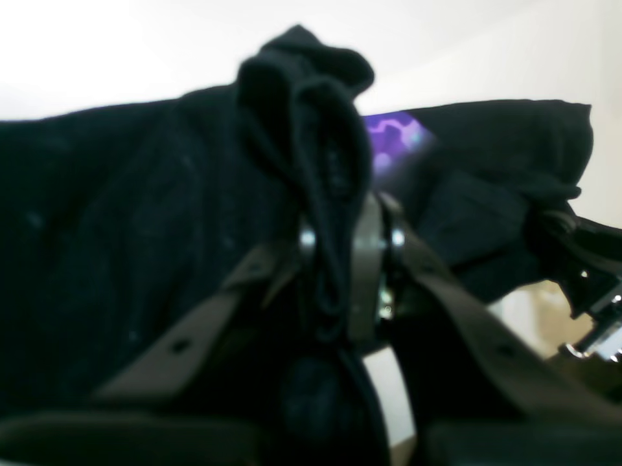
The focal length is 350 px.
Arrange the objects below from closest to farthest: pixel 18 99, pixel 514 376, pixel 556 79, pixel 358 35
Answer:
pixel 514 376, pixel 18 99, pixel 358 35, pixel 556 79

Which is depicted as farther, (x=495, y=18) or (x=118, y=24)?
(x=495, y=18)

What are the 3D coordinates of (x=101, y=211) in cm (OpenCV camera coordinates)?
(-9.6, -1.0, 17.2)

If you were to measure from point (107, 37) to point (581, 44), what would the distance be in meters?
0.40

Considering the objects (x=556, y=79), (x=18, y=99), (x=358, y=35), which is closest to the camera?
(x=18, y=99)

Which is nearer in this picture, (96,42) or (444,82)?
(96,42)

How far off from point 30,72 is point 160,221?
80mm

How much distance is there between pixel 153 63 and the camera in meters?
0.18

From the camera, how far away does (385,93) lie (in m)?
0.23

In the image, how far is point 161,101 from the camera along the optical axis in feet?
0.59

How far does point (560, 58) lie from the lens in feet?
1.01

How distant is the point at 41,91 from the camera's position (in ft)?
0.53

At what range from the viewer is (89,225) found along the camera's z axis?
0.17 m

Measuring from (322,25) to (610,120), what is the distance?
0.34m

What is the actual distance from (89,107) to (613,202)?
468 mm

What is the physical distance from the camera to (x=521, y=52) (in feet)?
0.93

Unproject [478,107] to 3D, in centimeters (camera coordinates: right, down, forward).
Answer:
(13.0, -9.7, 26.1)

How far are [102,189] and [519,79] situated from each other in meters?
0.31

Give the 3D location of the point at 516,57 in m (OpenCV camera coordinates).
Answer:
(0.173, -0.148, 0.281)

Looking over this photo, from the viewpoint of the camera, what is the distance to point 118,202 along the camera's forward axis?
0.17 meters

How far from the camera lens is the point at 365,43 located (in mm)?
224

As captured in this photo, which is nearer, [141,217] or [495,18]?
[141,217]

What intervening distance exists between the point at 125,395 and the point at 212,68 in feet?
0.57
